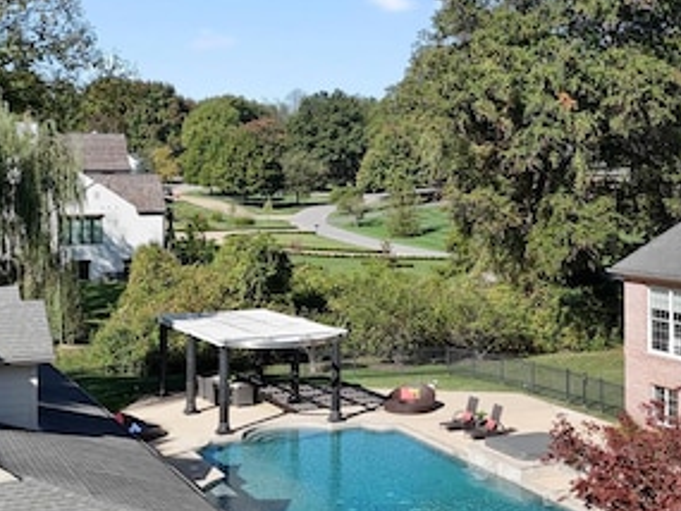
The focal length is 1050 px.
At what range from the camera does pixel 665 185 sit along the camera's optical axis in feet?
128

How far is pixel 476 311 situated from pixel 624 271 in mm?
11768

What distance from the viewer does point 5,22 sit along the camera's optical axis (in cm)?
4071

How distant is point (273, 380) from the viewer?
34.4 metres

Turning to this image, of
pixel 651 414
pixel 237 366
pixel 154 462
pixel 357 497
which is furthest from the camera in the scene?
pixel 237 366

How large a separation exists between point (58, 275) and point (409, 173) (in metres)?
33.9

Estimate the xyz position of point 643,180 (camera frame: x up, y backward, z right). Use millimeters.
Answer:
(2813, -38578, 11377)

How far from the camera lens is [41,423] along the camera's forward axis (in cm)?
1891

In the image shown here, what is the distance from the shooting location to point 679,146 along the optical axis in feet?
125

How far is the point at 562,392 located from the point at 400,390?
204 inches

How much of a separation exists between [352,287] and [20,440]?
76.6ft

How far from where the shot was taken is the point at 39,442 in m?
16.8

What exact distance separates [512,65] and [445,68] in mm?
3829

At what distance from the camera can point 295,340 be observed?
2714 centimetres

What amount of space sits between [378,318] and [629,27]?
15.1 meters

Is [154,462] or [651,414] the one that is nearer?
[651,414]

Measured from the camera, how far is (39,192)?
3177 cm

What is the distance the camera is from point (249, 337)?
27277mm

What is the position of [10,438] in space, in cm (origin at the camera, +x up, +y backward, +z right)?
(-277, -1660, -503)

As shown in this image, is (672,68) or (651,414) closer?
(651,414)

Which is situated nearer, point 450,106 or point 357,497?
point 357,497

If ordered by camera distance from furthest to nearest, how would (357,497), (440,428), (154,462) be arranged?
(440,428), (357,497), (154,462)

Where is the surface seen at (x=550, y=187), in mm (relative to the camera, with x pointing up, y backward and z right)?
(2587, -39306, 7999)
